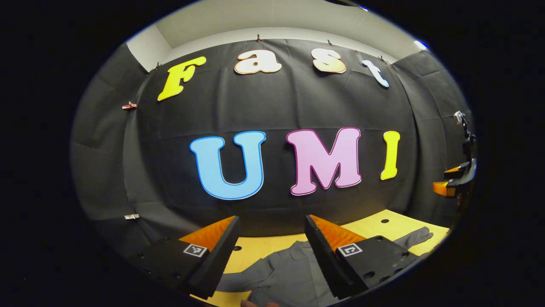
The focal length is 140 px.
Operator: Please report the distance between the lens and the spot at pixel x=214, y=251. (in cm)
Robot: That's 6.5 cm.
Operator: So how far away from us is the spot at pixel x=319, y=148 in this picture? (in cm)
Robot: Depth: 53.5 cm.
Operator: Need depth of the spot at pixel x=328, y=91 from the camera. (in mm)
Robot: Depth: 533 mm.
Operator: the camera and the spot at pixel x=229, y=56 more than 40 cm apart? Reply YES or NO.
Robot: YES
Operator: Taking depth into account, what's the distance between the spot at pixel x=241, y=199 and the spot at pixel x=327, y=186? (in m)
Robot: The distance is about 0.383 m.
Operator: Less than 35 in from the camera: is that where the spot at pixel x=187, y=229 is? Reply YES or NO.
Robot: YES
